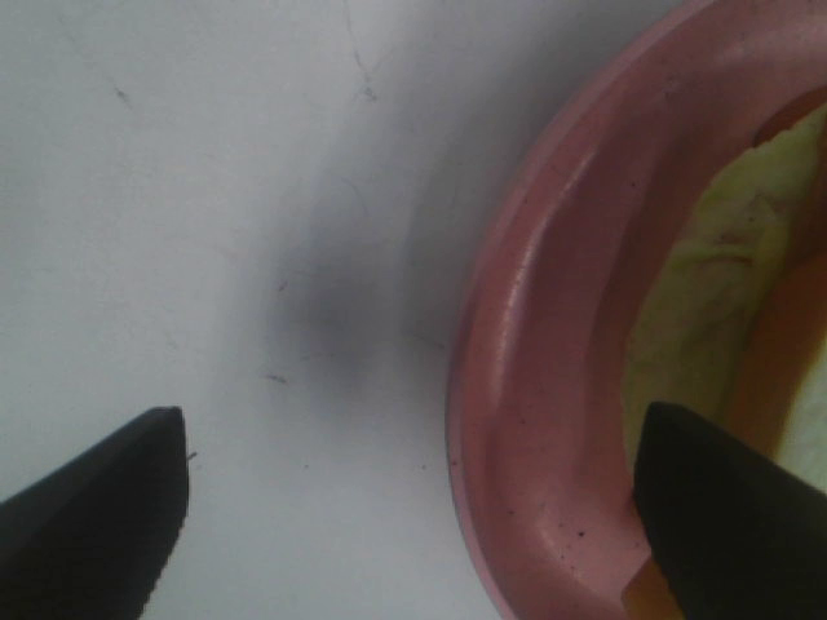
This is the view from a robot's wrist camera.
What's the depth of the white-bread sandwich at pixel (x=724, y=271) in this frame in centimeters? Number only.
15.1
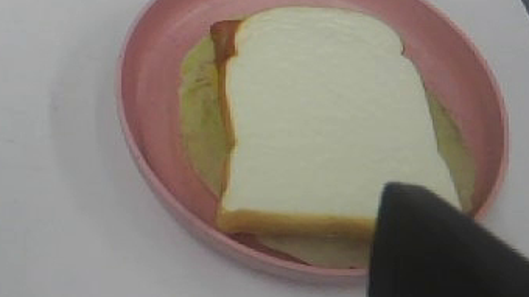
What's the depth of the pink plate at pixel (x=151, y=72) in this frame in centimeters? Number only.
44.2
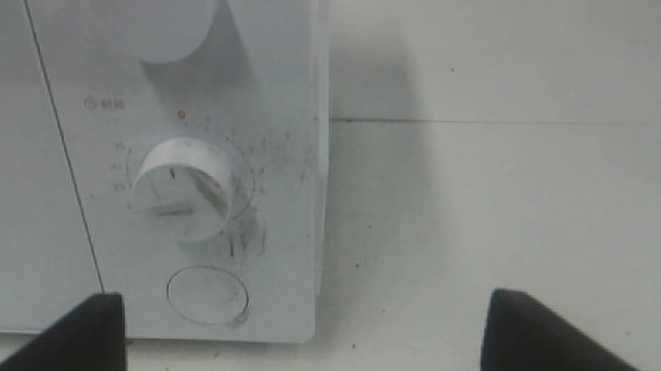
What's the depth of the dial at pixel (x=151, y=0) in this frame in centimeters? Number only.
18.6
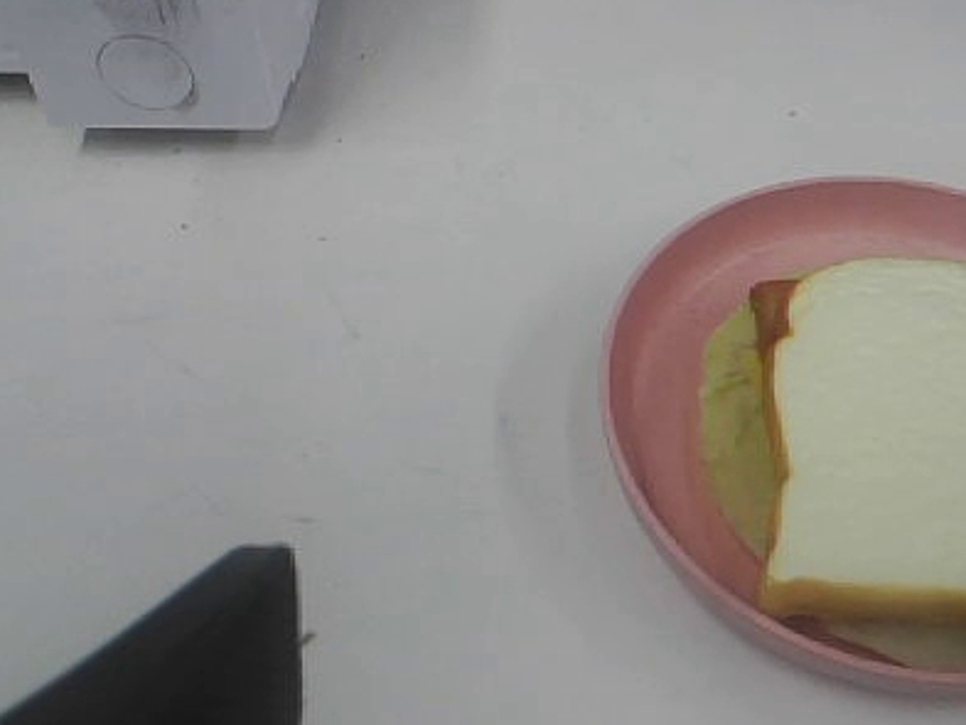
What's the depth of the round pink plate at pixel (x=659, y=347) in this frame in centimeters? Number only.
44.7
